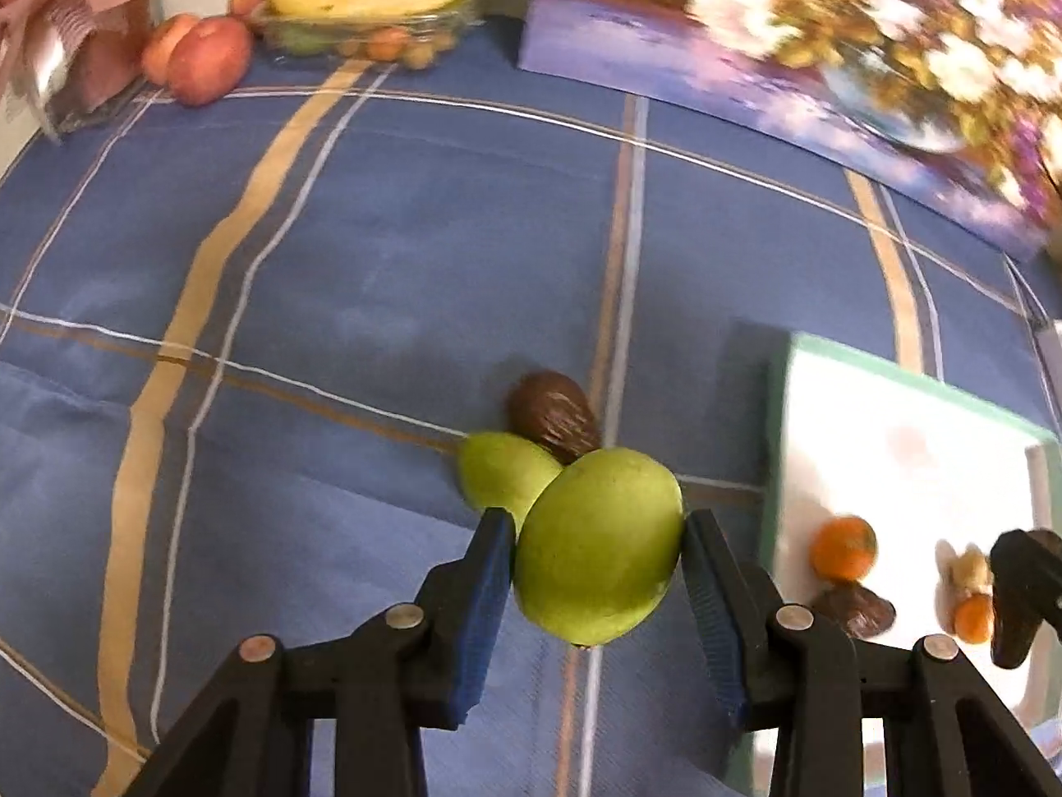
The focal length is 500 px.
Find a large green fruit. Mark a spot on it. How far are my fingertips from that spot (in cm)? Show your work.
Where the fingertips would meet: at (590, 517), depth ≈ 13.1 cm
Large green fruit: at (599, 537), depth ≈ 10.3 cm
Ahead = object depth − fingertip depth = 10.3 − 13.1 = -2.8 cm
Right of the fingertips ≈ 0.2 cm
Down from the fingertips ≈ -0.3 cm
Total distance = √(ahead² + right² + down²) = √((-2.8)² + 0.2² + (-0.3)²) = 2.8 cm
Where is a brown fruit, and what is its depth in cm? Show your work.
Position in the image: (549, 412)
Edge pixels: (515, 388), (601, 441)
Span in pixels = √((601 − 515)² + (441 − 388)²) = 101 px
Physical span ≈ 4.3 cm
Depth = focal length × physical span / span in pixels = 500 × 4.3 / 101 = 21.3 cm
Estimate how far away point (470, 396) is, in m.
0.23
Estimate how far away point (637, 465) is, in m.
0.12
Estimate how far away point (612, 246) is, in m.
0.28
